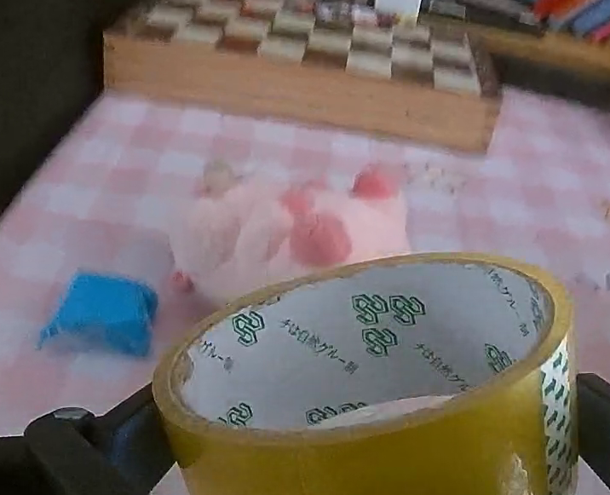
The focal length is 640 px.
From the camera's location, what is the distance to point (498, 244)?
1.202 ft

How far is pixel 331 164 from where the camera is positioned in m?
0.408

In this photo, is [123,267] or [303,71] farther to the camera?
[303,71]

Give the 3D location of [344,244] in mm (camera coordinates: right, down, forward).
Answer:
(14, -1, 232)

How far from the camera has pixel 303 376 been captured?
0.500 ft

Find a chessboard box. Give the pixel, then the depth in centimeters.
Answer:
[310,64], 41.9 centimeters

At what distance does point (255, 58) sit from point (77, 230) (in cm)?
17.3

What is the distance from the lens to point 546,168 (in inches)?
17.55

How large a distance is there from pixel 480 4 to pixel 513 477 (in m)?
0.551

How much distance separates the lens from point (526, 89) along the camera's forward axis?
0.572 metres

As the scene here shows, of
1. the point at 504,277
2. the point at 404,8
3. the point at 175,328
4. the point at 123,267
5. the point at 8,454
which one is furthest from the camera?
the point at 404,8

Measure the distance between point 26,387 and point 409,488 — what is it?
0.686ft

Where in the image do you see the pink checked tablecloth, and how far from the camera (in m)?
[574,209], 0.409 m

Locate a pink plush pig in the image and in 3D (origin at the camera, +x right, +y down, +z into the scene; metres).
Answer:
(302, 234), at (-0.001, -0.005, 0.231)

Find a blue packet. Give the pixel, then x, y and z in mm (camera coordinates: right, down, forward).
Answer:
(101, 315), at (-85, 28, 256)

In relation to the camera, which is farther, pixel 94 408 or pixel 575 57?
pixel 575 57

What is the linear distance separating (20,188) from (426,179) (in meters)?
0.258

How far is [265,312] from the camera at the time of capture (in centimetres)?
14.9

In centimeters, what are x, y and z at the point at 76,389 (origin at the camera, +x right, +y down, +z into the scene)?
(-9.7, 5.9, 25.1)

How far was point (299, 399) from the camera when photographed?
0.152 metres

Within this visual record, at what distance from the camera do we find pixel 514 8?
0.563 meters
